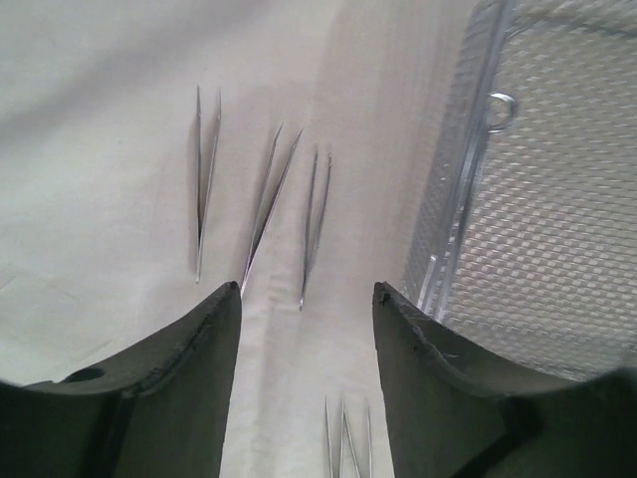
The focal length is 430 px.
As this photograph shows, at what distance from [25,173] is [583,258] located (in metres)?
0.345

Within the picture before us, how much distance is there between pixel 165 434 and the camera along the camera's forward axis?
0.230 feet

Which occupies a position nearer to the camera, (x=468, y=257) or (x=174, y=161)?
(x=174, y=161)

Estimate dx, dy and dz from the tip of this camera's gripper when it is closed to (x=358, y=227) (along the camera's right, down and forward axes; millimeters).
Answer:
(29, -25, 112)

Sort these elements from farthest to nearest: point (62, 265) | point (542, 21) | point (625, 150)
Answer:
point (62, 265) → point (625, 150) → point (542, 21)

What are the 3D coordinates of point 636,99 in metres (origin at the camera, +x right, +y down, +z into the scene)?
(0.172, -0.076, 0.233)

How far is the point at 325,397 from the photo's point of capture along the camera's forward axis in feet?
1.013

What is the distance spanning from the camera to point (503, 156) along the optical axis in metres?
0.245

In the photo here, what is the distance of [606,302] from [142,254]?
0.987 feet

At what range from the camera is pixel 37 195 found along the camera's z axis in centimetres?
25.6

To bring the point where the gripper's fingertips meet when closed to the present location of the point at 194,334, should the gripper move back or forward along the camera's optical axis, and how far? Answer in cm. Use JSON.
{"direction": "back", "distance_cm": 5.3}

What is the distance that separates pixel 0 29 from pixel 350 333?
0.267m

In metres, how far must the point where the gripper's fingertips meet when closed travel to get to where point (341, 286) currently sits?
0.129

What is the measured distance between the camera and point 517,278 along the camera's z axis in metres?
0.273

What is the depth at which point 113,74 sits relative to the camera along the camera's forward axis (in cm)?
22.9

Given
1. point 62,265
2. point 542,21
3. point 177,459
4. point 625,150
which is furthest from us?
point 62,265

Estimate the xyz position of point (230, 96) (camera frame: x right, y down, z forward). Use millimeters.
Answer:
(-49, -78, 234)

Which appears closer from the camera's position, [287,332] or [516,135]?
[516,135]

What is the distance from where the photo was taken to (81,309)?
0.283 metres

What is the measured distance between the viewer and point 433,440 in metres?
0.075

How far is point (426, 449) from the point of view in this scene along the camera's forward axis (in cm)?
7.9

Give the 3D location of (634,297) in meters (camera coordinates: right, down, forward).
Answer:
(0.204, 0.038, 0.277)

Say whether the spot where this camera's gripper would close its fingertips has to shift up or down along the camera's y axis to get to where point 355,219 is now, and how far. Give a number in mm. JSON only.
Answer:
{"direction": "up", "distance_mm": 30}

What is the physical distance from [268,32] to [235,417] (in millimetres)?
261

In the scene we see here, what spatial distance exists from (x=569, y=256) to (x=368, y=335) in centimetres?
13.6

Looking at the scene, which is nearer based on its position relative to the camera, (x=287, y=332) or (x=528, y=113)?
(x=528, y=113)

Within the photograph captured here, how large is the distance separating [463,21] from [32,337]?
33.2cm
